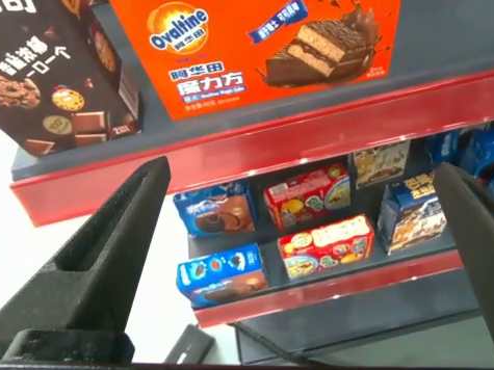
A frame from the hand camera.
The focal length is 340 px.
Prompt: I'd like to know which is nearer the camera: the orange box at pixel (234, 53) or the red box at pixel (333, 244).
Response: The orange box.

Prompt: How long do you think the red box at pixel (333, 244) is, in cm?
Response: About 15.3 cm.

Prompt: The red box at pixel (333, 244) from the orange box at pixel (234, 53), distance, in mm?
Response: About 389 mm.

